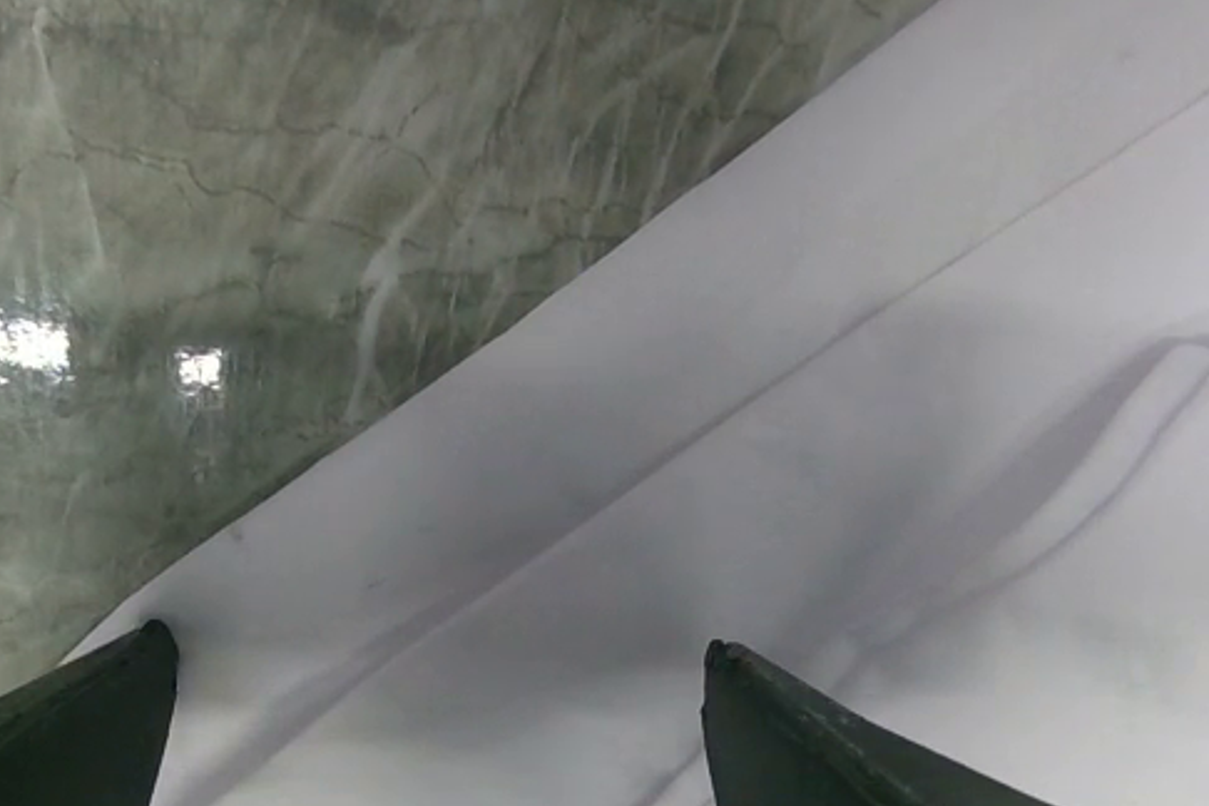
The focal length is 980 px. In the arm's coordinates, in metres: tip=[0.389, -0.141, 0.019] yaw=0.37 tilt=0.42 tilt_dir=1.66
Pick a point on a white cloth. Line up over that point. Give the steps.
White cloth: pixel (906, 416)
Spot straight below the gripper: (431, 632)
Offset right in the picture: about 0.070 m
Offset up in the picture: about 0.036 m
Picture right, in the arm's axes = (cos(yaw), sin(yaw)) = (cos(0.37), sin(0.37)) = (0.932, 0.362)
Picture up, in the arm's axes = (-sin(yaw), cos(yaw)) = (-0.362, 0.932)
Move = offset right * picture right + offset up * picture up = 0.070 * (0.932, 0.362) + 0.036 * (-0.362, 0.932) = (0.052, 0.059) m
New position = tip + move = (0.389, -0.141) + (0.052, 0.059) = (0.441, -0.082) m
Distance to move = sqrt(0.052^2 + 0.059^2) = 0.079 m
Lined up to begin with (within 0.02 m)? 0.079 >= 0.02, so no
